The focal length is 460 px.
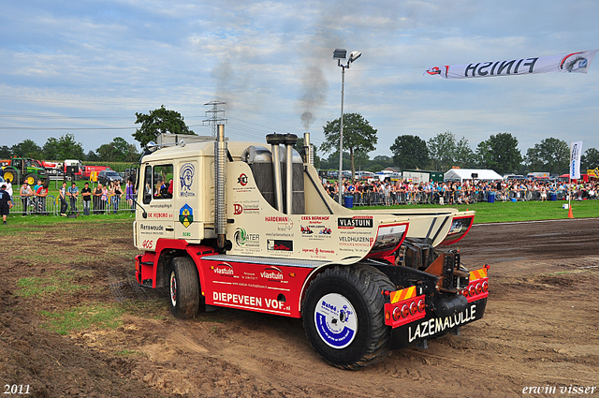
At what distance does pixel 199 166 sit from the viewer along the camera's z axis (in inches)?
283

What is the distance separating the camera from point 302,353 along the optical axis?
593 centimetres

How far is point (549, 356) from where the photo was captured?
5.72 meters

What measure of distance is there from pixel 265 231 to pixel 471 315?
295 centimetres

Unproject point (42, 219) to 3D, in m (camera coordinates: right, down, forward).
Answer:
(-12.07, 0.97, 21.55)

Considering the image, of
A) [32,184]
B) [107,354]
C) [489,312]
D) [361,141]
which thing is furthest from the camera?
[361,141]

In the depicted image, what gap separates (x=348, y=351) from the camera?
524 cm

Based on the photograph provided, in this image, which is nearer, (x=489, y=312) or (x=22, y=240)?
(x=489, y=312)

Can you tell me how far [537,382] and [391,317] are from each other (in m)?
1.74

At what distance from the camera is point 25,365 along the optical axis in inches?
182

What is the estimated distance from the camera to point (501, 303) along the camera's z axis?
821 cm

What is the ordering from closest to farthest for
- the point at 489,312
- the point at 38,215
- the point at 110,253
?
the point at 489,312 < the point at 110,253 < the point at 38,215

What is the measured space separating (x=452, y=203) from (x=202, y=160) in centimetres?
3191

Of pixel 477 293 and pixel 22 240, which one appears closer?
pixel 477 293

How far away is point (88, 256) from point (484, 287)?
35.2ft

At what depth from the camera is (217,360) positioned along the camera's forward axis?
18.6ft

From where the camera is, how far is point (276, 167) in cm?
711

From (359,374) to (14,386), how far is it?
136 inches

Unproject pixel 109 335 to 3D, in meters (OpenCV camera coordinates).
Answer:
(-2.70, 1.95, 6.53)

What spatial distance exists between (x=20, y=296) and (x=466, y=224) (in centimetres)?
795

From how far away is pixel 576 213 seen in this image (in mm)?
28234

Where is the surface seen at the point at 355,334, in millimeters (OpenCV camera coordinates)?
(628, 1531, 5172)

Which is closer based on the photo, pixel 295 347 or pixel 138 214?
pixel 295 347
